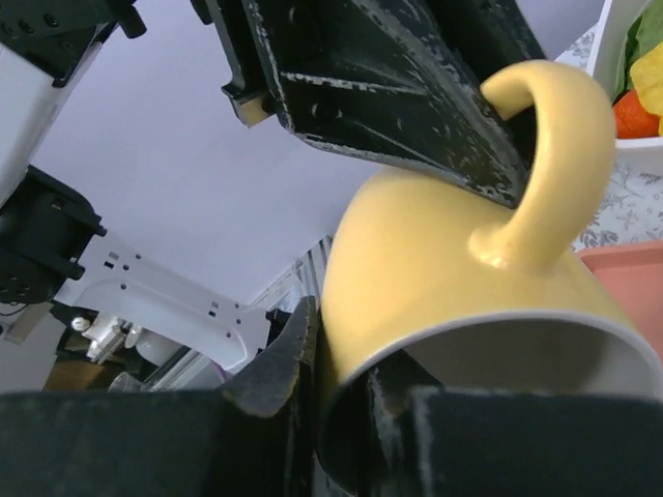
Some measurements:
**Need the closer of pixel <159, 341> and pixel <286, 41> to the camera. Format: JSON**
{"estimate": "pixel <286, 41>"}

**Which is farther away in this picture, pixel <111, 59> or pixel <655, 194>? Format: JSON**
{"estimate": "pixel <111, 59>"}

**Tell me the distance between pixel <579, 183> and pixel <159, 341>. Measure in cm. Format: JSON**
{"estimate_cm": 97.0}

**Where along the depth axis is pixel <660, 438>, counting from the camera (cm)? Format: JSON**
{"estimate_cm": 3.1}

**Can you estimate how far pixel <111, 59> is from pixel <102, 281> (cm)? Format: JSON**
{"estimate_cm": 36.4}

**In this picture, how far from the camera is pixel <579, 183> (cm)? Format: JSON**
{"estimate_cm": 7.9}

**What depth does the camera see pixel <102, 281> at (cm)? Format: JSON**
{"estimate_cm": 38.8}

